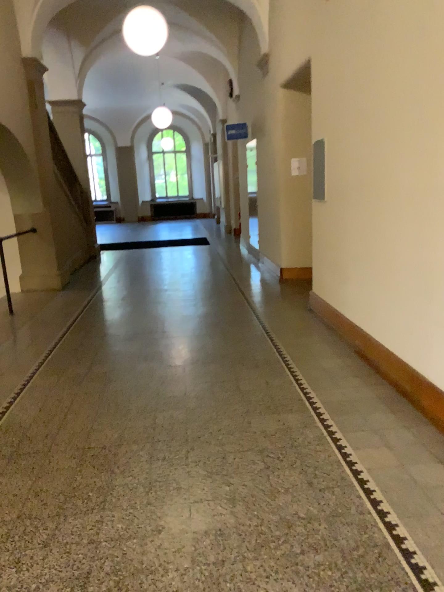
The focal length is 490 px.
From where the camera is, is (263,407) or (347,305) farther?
(347,305)

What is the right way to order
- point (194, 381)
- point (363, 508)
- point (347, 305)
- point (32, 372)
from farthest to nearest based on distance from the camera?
point (347, 305)
point (32, 372)
point (194, 381)
point (363, 508)

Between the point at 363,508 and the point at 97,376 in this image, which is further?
the point at 97,376

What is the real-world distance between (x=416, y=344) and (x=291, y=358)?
119 cm

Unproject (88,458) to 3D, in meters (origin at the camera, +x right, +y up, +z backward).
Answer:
(-0.74, -0.94, -2.70)

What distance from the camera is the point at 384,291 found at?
11.7 ft

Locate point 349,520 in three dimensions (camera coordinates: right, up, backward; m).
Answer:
(0.56, -1.00, -2.11)

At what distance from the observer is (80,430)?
3.03 m

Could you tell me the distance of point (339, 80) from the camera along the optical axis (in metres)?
4.22

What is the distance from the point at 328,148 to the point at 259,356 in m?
2.13

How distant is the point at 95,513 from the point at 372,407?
1.82 m

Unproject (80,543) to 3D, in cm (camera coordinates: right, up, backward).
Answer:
(-59, -107, -206)

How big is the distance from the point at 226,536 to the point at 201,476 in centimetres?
46

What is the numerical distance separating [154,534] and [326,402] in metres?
1.53

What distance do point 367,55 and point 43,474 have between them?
3.51 meters

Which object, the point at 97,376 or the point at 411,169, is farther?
the point at 97,376

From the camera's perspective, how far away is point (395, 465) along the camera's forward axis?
2.51 metres

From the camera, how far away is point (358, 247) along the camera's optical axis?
158 inches

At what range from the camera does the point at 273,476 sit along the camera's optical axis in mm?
2461

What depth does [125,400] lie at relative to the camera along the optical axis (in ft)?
11.3

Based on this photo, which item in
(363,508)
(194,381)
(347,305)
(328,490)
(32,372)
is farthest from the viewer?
(347,305)

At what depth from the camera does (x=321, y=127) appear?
496 centimetres

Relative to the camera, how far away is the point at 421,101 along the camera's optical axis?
2.85 m
